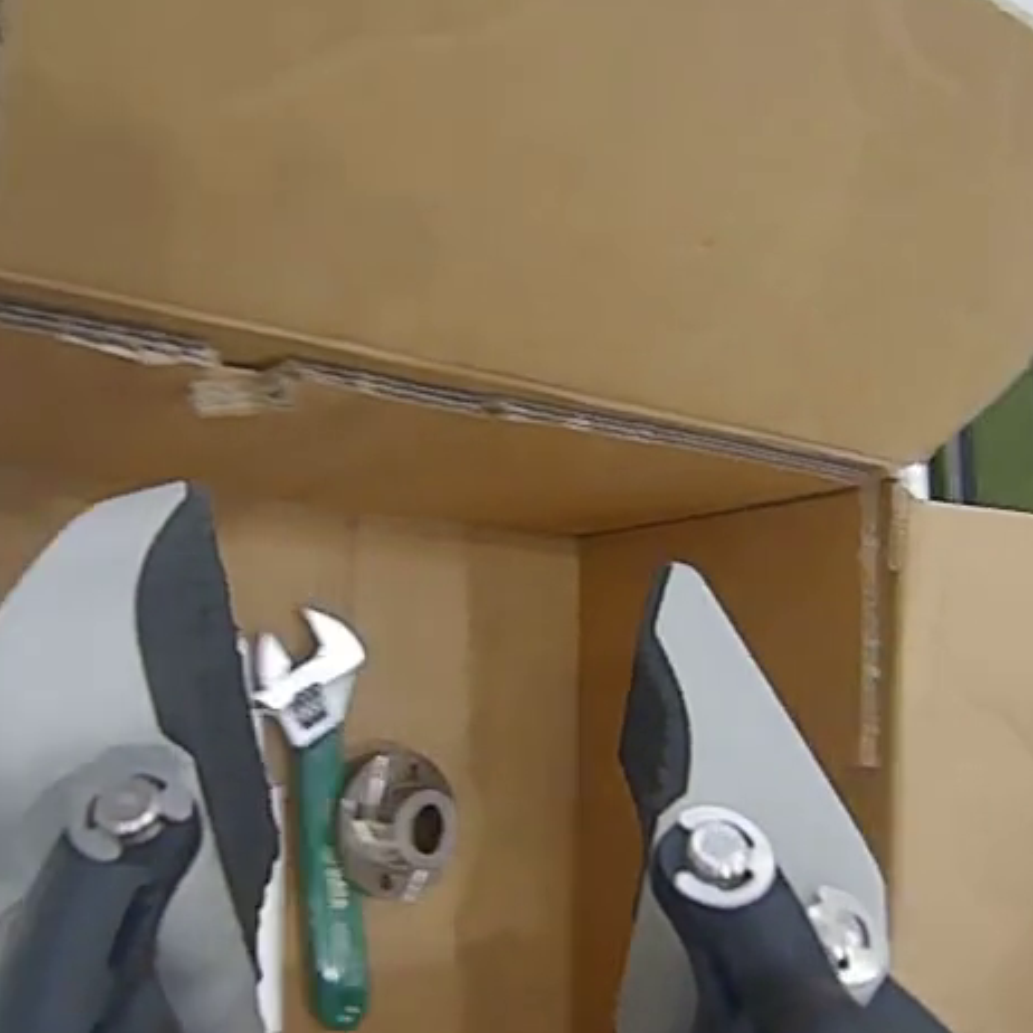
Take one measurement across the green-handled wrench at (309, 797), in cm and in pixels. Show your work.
True span ≈ 15.0 cm
Edges: (307, 609), (313, 1013)
Apparent span = √((313 - 307)² + (1013 - 609)²) = 404 px
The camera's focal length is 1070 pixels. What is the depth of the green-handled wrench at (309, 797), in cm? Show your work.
Depth = focal length × true span / apparent span = 1070 × 15.0 / 404 = 39.7 cm
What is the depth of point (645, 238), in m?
0.239
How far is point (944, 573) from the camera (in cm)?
34.7
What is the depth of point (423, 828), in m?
0.416
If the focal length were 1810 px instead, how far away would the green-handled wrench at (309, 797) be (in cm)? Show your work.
Depth = focal length × true span / apparent span = 1810 × 15.0 / 404 = 67.2 cm
